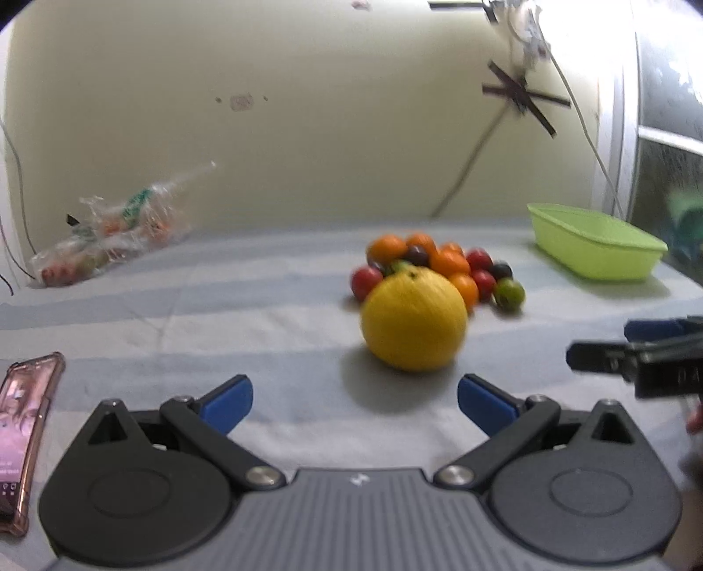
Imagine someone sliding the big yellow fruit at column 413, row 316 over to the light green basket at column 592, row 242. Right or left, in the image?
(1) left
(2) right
(2) right
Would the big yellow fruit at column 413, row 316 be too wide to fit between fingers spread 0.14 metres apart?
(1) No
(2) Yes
(1) No
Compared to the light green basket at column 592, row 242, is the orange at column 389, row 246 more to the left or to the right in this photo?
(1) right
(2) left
(2) left
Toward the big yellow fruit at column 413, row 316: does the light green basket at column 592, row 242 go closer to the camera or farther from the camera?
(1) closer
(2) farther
(1) closer
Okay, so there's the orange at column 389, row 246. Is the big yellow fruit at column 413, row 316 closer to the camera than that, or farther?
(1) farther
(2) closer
(2) closer
